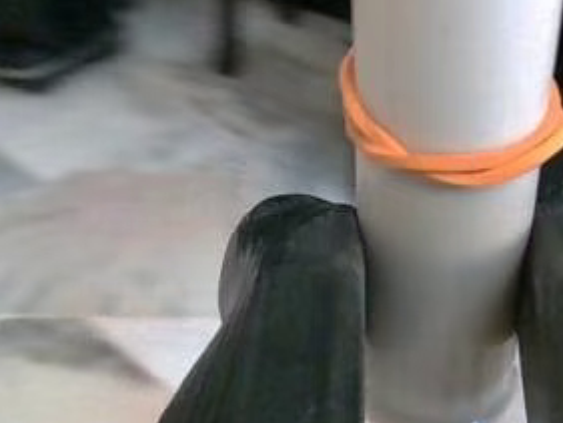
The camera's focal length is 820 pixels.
<question>Is the pale broom handle at (449, 45) nearer to the point the photo was taken from than pixel (521, 285)?</question>
<answer>yep</answer>
<question>Is pixel (491, 29) nearer to the point the photo was taken from than pixel (487, 417)?</question>
<answer>yep</answer>
<question>Pixel (377, 289) closer than 0.16 m to the lens?</question>
<answer>yep</answer>
<question>Give me the depth of pixel (381, 275). (in m) Just the number.</question>
<answer>0.091</answer>
<question>How far from the camera would you say pixel (537, 107) is, in m? Just the number.</question>
<answer>0.078</answer>
<question>Find the real distance, not the image one, between the pale broom handle at (449, 45) and pixel (491, 29). (in m) Just the number.</question>
<answer>0.004</answer>
<question>Estimate the camera's range to pixel (555, 203). (in m) Just the number.</question>
<answer>0.090</answer>
